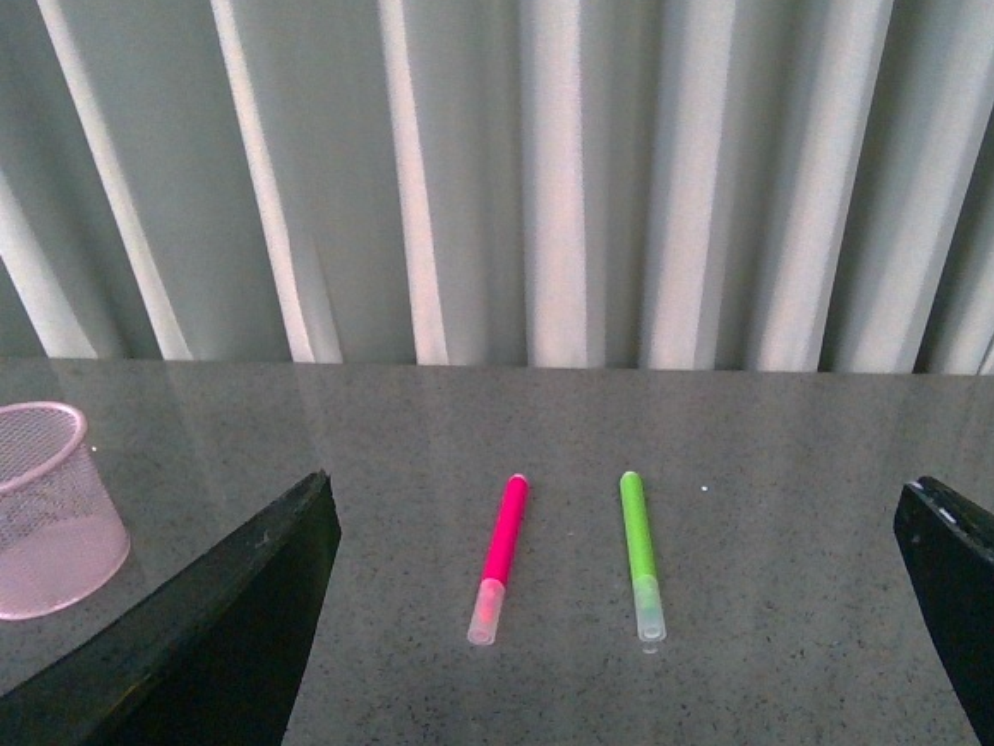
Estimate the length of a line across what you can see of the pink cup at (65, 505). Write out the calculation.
True size ≈ 12.2 cm
Edges: (65, 405), (65, 606)
Size in pixels = 606 - 405 = 201 px
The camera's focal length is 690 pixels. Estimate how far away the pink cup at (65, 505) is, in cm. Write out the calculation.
Depth = focal length × true size / size in pixels = 690 × 12.2 / 201 = 41.9 cm
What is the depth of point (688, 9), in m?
0.508
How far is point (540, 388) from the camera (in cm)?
63.8
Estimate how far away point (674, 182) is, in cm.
57.4
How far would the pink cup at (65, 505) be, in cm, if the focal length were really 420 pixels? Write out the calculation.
Depth = focal length × true size / size in pixels = 420 × 12.2 / 201 = 25.5 cm
